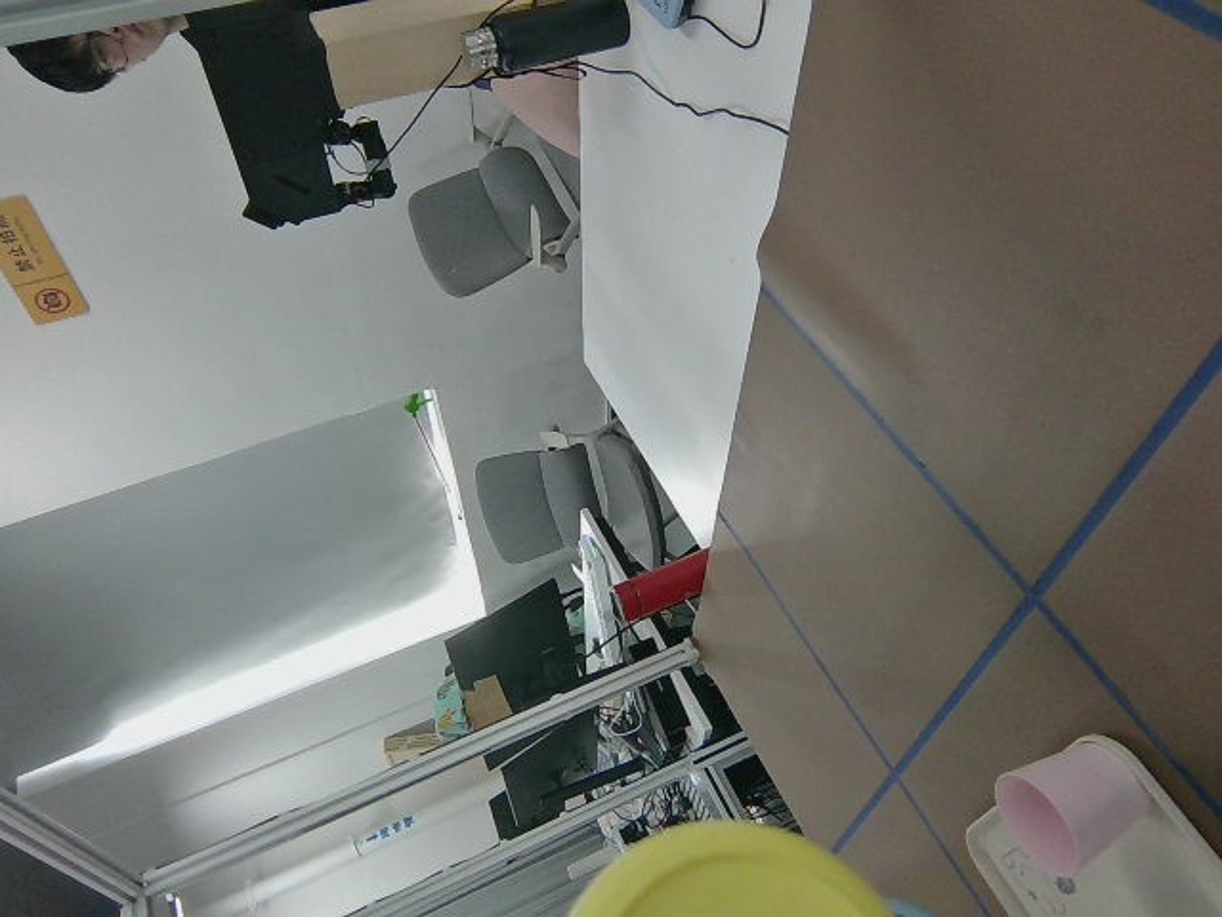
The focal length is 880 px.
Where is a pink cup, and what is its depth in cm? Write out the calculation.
Location: (1066, 803)
Edge pixels: (1018, 842), (1118, 759)
Apparent span = sqrt((1118 - 1018)**2 + (842 - 759)**2) = 130 px
Actual span ~ 9.6 cm
Distance from the camera = focal length * actual span / apparent span = 880 * 9.6 / 130 = 65.0 cm
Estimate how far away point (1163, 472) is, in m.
0.533
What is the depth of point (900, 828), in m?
1.030
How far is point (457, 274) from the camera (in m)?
2.522
